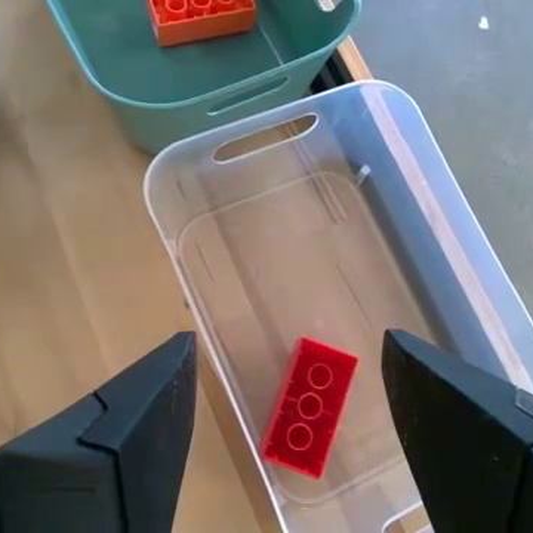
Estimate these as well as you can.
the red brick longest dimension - 0.07 meters
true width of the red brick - 0.03 meters
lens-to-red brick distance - 0.25 meters
